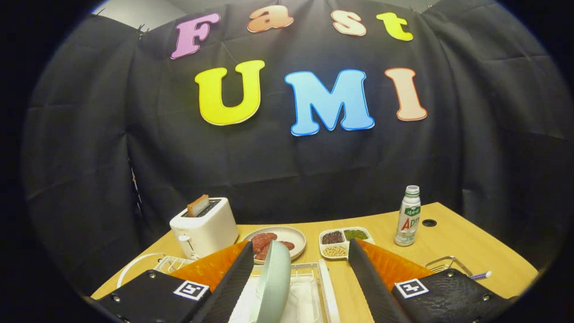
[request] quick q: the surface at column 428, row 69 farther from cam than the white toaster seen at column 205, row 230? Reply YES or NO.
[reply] YES.
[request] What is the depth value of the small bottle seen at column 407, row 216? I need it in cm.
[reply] The small bottle seen at column 407, row 216 lies at roughly 40.4 centimeters from the camera.
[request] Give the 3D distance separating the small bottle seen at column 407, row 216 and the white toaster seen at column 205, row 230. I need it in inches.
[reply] The real-world distance between the small bottle seen at column 407, row 216 and the white toaster seen at column 205, row 230 is approximately 20.3 inches.
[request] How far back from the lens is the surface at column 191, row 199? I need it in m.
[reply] The surface at column 191, row 199 appears at a camera distance of 0.774 meters.
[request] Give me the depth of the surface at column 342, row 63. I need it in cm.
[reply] The distance from the camera to the surface at column 342, row 63 is 73.6 centimeters.
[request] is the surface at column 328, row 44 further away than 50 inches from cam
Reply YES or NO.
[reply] NO.
